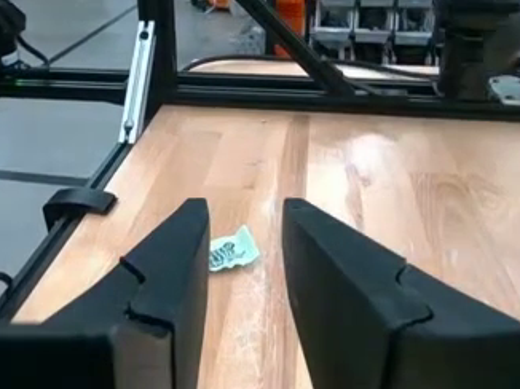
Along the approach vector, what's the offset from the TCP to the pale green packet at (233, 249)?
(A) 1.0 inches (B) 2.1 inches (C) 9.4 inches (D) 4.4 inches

C

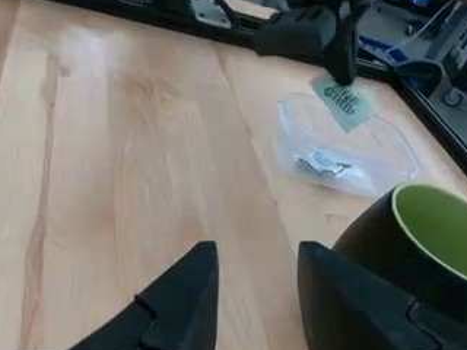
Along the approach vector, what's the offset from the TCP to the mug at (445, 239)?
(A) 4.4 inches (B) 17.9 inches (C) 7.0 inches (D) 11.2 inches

C

